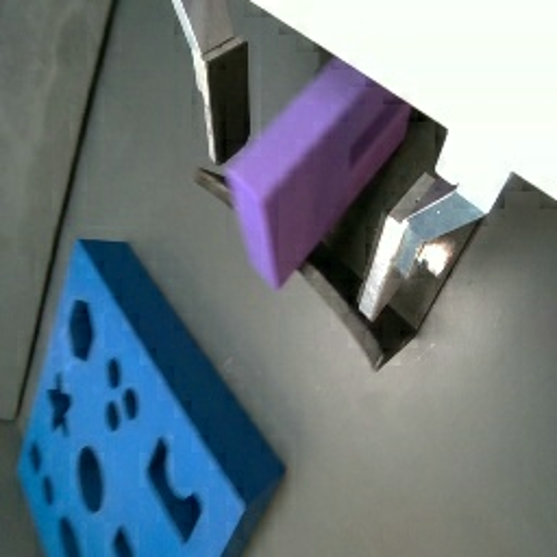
The camera is separated from the surface at (x=503, y=508) by 17.3 centimeters.
The surface at (x=316, y=505) and the surface at (x=518, y=260) differ in depth, and the closer of them is the surface at (x=518, y=260).
The surface at (x=186, y=307) and the surface at (x=503, y=508) are 24.0 centimeters apart.
Looking through the camera, the surface at (x=320, y=377) is about 22.8 centimeters away.
